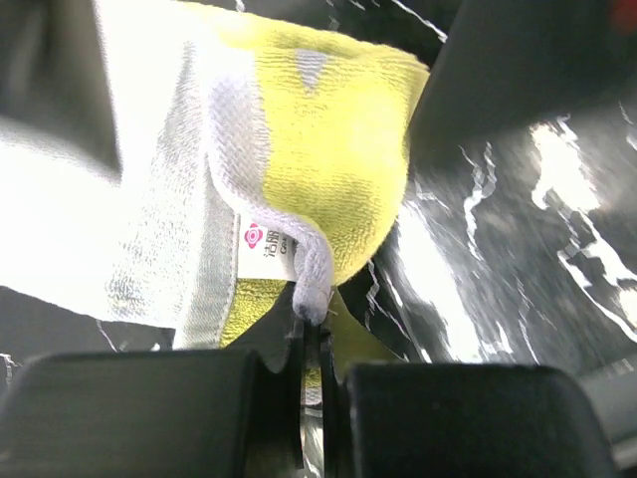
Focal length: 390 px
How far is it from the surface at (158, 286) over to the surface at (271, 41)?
Estimated: 0.102 m.

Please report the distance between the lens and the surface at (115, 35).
The surface at (115, 35) sits about 0.159 m away.

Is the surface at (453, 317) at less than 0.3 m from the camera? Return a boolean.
true

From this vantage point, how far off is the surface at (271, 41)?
I'd say 0.144 m.

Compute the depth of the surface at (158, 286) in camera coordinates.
Its depth is about 0.148 m.

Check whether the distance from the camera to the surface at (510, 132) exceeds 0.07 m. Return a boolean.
true

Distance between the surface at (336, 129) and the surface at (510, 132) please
Roughly 0.067 m in a straight line.

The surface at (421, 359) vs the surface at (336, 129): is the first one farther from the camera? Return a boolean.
false

